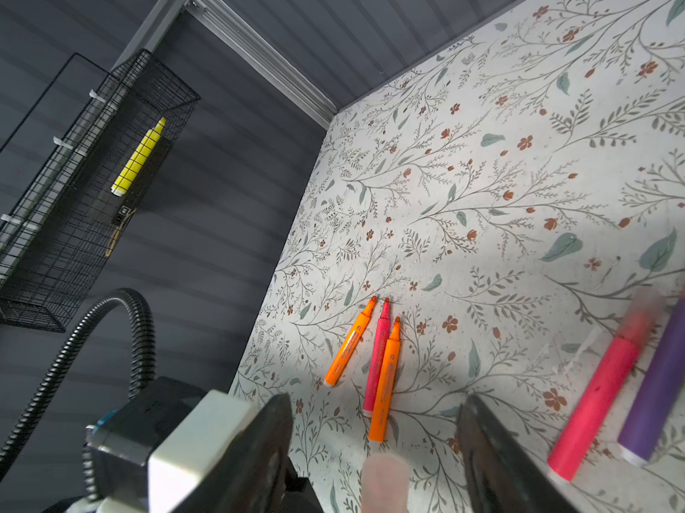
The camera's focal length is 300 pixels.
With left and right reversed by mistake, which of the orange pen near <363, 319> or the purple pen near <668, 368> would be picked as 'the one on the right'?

the orange pen

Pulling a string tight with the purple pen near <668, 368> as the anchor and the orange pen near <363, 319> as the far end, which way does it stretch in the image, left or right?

left

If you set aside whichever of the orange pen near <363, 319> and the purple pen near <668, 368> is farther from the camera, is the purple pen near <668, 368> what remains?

yes

